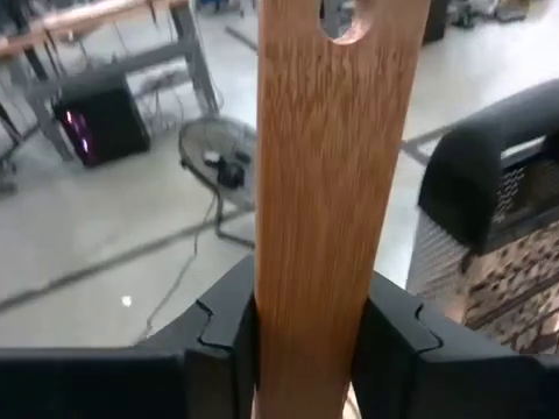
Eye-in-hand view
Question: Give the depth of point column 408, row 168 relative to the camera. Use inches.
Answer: 78.9 inches.

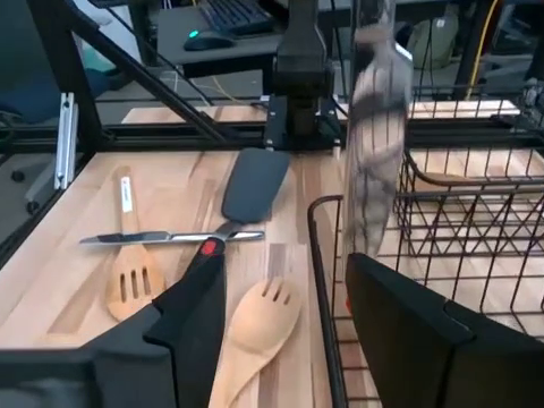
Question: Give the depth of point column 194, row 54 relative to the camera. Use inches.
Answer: 34.0 inches.

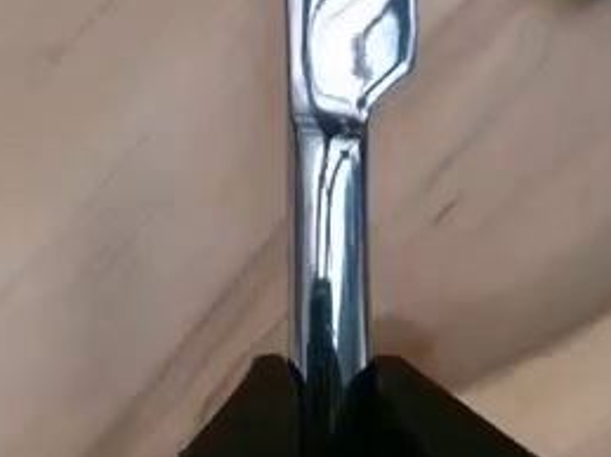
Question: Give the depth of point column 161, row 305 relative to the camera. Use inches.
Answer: 5.2 inches.

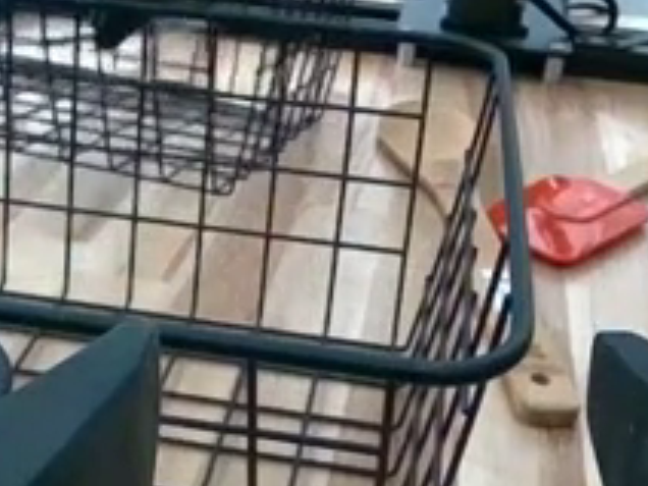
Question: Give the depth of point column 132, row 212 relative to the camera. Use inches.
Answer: 19.6 inches.

